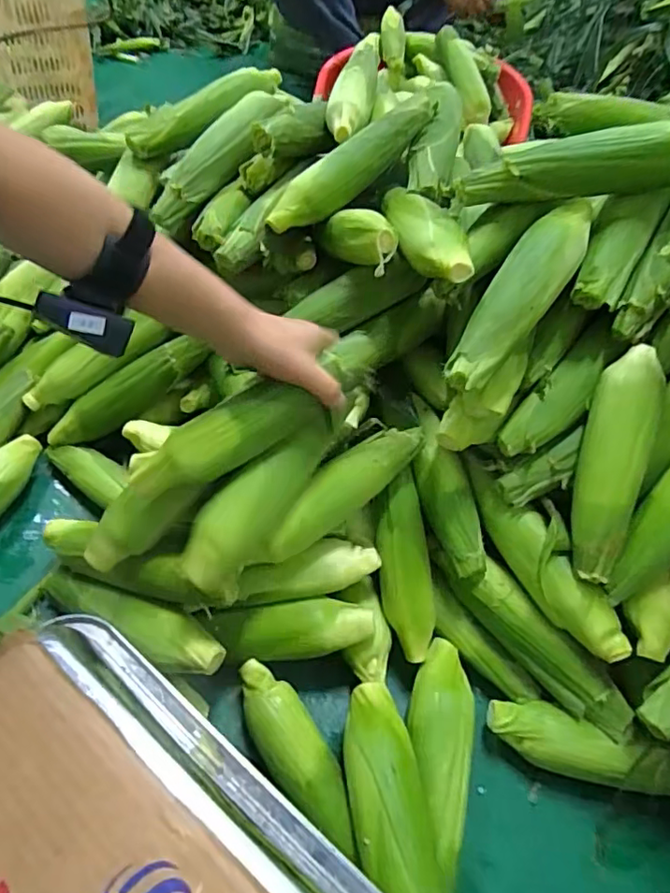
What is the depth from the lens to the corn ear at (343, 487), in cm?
55.1
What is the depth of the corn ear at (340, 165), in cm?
63.2
